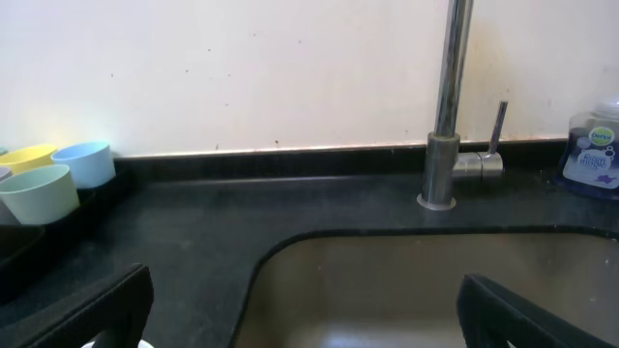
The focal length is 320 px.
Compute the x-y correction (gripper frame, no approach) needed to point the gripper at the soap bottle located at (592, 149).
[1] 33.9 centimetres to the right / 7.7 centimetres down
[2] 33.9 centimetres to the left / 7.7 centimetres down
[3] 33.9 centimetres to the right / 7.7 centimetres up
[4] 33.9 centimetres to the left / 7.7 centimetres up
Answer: [1] 33.9 centimetres to the right / 7.7 centimetres down
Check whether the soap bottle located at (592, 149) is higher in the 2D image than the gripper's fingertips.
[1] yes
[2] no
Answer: [1] yes
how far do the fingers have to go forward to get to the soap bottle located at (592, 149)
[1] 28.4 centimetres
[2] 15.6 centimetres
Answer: [1] 28.4 centimetres
